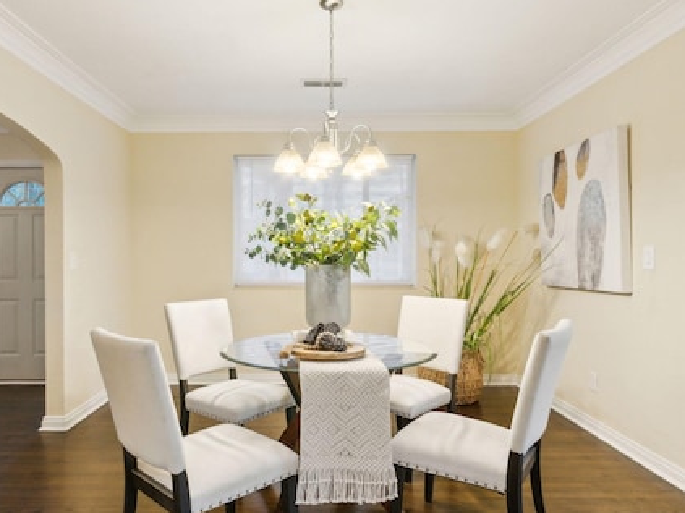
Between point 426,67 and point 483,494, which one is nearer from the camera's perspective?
point 483,494

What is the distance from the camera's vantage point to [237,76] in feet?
11.1

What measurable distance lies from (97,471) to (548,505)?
2278 millimetres

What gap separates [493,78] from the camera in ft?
11.8

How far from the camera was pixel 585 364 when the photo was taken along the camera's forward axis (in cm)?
343

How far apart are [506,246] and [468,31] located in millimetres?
2079

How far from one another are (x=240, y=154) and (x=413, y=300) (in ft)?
6.99

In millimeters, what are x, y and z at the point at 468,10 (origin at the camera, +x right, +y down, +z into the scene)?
(619, -1224, 2574)

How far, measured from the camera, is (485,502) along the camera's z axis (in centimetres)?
242

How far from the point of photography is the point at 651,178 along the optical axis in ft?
9.19

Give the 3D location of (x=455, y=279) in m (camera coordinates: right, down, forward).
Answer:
(0.96, 0.20, 4.38)

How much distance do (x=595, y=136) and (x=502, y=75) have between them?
0.74 m

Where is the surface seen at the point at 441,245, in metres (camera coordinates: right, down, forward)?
(0.81, -0.09, 4.24)

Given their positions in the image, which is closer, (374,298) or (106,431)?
(106,431)

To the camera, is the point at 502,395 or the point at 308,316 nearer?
the point at 308,316

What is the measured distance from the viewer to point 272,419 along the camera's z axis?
3.39 metres

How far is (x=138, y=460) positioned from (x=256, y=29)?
2.19 metres

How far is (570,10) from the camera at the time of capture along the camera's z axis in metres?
2.63

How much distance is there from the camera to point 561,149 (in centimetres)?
366

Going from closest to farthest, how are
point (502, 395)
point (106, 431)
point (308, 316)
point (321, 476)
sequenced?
point (321, 476) → point (308, 316) → point (106, 431) → point (502, 395)

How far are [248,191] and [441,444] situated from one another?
302 centimetres

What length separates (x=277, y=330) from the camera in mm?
4343

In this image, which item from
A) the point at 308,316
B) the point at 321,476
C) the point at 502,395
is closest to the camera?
the point at 321,476
